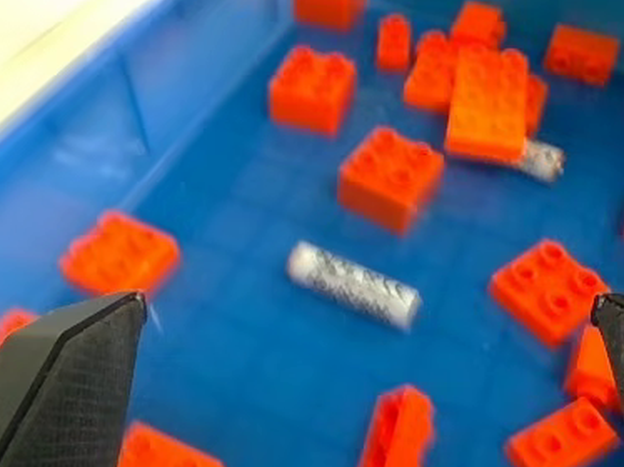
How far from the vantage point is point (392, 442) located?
184 mm

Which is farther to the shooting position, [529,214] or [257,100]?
[257,100]

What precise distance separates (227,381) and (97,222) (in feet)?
0.265

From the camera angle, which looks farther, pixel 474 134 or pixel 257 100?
pixel 257 100

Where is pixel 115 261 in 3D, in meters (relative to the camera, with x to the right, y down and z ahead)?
(-0.068, 0.010, 0.229)

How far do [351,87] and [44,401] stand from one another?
0.825ft

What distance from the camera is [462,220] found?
259 millimetres

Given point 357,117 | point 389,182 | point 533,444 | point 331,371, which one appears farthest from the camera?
point 357,117

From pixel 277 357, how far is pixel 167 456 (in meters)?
0.050

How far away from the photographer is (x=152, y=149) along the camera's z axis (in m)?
0.266

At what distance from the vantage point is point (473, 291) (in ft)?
0.774

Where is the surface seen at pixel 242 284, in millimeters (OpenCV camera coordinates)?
(-25, 19, 236)

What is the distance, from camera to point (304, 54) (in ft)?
0.977

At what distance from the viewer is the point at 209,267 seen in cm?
24.0

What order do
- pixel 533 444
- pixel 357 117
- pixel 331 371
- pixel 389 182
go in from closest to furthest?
pixel 533 444 → pixel 331 371 → pixel 389 182 → pixel 357 117

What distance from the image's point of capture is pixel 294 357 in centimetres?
21.7

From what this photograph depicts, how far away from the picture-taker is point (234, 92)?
308 mm

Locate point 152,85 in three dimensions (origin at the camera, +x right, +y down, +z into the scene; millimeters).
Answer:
(-62, -57, 256)

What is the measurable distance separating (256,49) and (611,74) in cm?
17.5

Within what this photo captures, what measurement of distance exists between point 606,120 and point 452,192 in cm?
9.1

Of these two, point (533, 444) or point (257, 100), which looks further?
point (257, 100)

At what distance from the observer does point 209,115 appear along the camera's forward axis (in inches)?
11.63

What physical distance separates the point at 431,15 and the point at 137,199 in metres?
0.190
